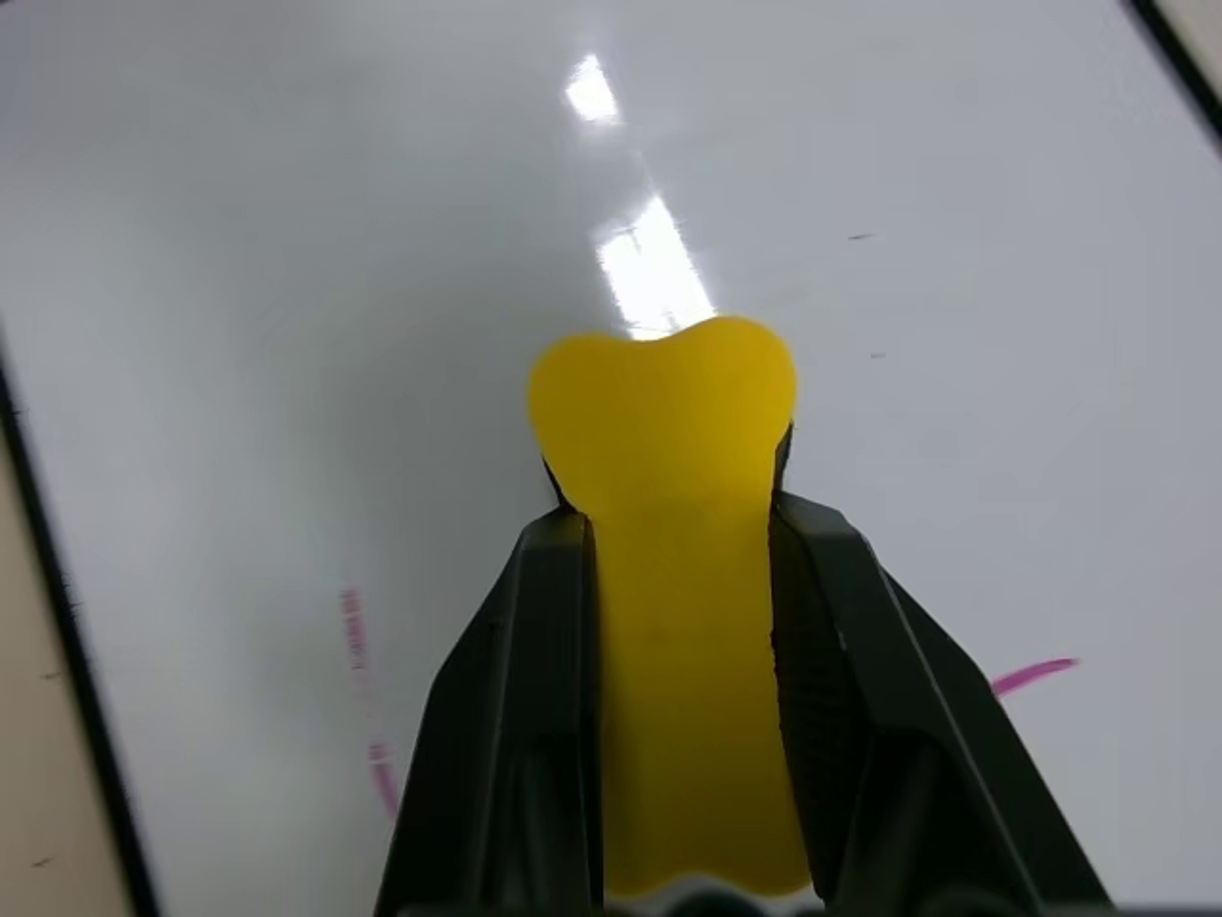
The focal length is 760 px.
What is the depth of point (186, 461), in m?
0.120
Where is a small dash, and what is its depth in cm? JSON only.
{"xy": [1033, 673], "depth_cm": 11.1}
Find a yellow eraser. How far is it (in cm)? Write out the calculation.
Pixel: (659, 411)
Opposite edges: (660, 338), (674, 881)
Span in the image = sqrt((674 - 660)**2 + (881 - 338)**2) = 543 px
Actual span ~ 6.3 cm
Depth = focal length * actual span / span in the image = 760 * 6.3 / 543 = 8.8 cm
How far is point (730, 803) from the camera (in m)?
0.082
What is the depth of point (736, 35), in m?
0.129
